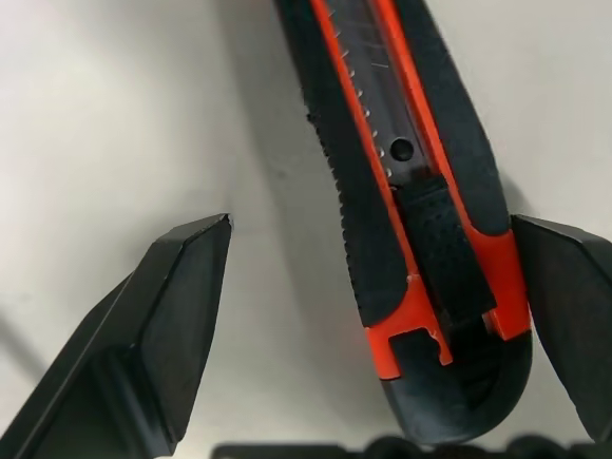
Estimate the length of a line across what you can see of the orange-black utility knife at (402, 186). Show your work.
Physical span: about 3.5 cm
Edge pixels: (340, 203), (494, 161)
Apparent span = sqrt((494 - 340)^2 + (203 - 161)^2) = 160 px
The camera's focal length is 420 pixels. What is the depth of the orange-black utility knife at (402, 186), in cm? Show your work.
Depth = focal length * physical span / apparent span = 420 * 3.5 / 160 = 9.2 cm
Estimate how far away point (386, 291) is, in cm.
9.0
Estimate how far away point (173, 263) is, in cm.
7.2
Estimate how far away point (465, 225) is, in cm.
8.9
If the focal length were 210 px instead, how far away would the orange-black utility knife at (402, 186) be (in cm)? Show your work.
Depth = focal length * physical span / apparent span = 210 * 3.5 / 160 = 4.6 cm
